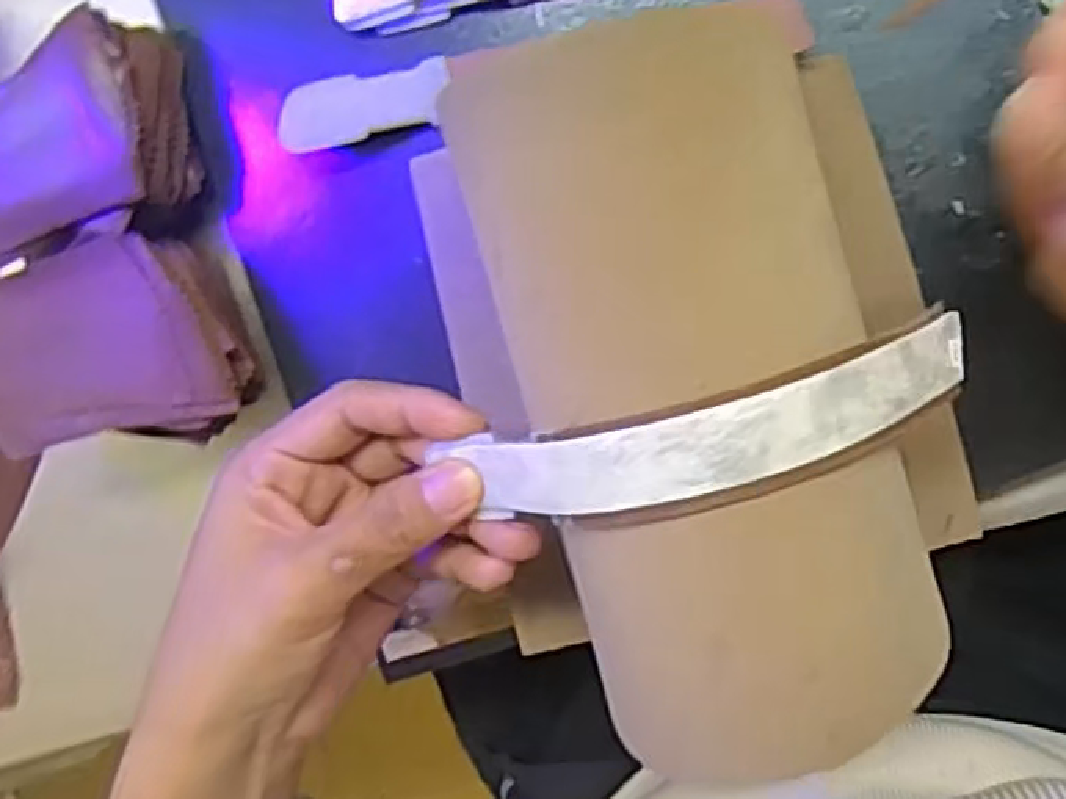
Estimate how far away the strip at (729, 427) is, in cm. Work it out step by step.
Edges: (484, 497), (964, 368)
Actual size ≈ 12.6 cm
Size in the image = √((964 - 484)² + (497 - 368)²) = 497 px
Focal length ≈ 980 px
Depth = focal length · actual size / size in the image = 980 · 12.6 / 497 = 24.8 cm
